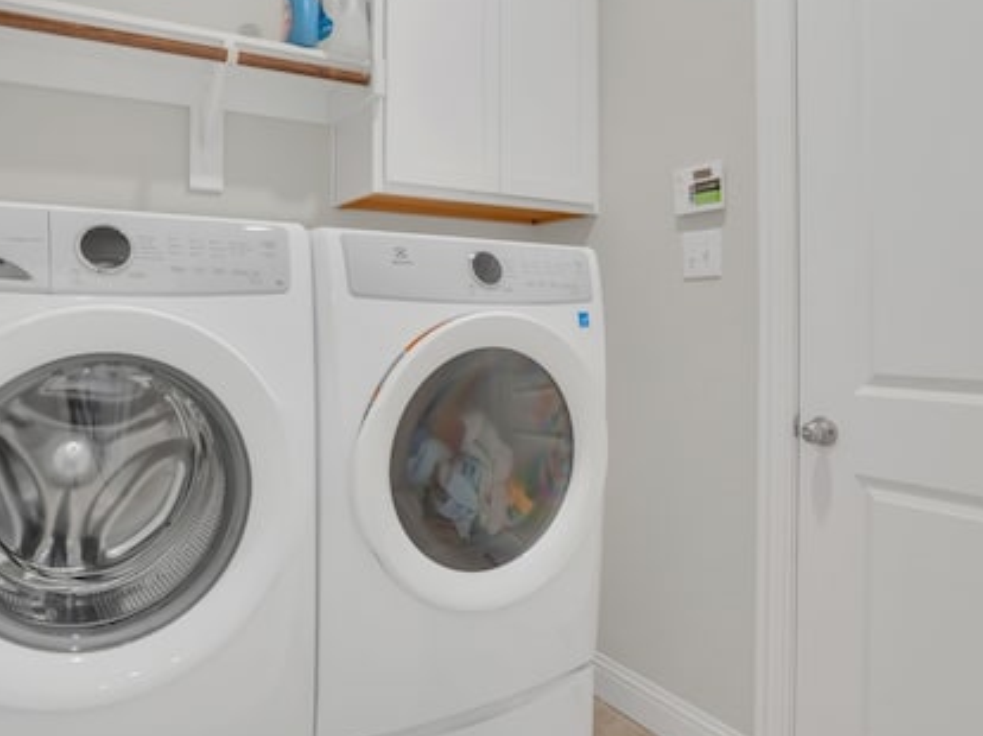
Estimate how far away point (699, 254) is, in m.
1.728
